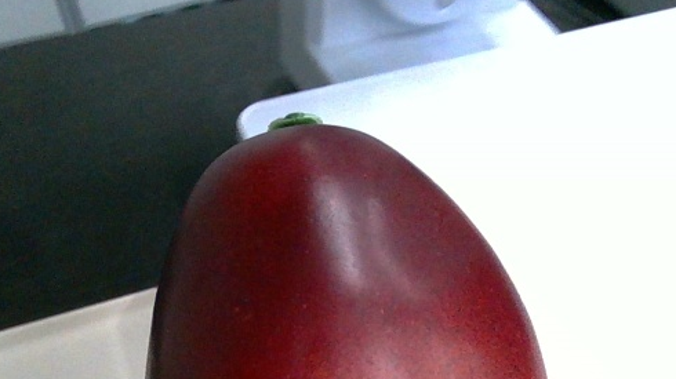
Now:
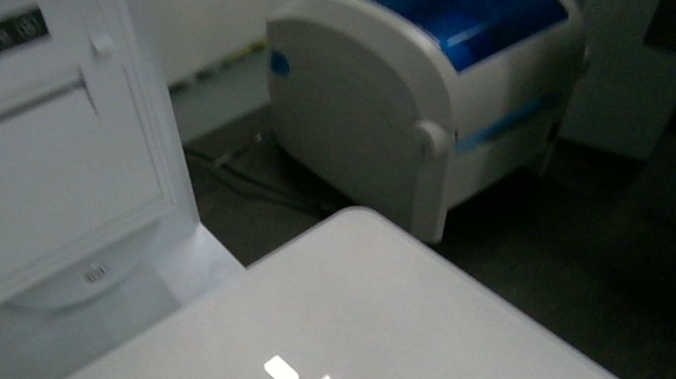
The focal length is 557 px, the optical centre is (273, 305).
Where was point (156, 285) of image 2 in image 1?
[476, 39]
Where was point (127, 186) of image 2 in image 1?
out of view
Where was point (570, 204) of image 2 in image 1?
out of view
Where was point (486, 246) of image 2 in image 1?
out of view
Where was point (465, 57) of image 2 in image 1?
out of view
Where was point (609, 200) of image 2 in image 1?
out of view
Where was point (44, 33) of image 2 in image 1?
out of view
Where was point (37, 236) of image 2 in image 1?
out of view
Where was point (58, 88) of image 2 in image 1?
out of view
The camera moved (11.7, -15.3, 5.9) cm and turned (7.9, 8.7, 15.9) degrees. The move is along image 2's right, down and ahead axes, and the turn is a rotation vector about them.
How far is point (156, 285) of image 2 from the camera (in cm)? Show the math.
In image 1: (476, 39)
Lens distortion: small
With the camera's turn undone = (476, 39) rotated by (-7.9, -8.7, -15.9) degrees = (315, 104)
Shift in y = 104 - 285 = -181 px
Pixels from centre = 104 - 305 = -201 px
Depth = (focal length * move down - pixels from centre * move ahead) / shift = (557 * (-15.3) - (-201) * 5.9) / (-181) = (-8522.1 - (-1185.9)) / (-181) = -7336.2 / (-181) = 40.5 cm
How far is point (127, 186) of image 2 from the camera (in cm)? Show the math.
In image 1: out of view, so can't triangulate
Estimated depth ≈ 31.3 cm
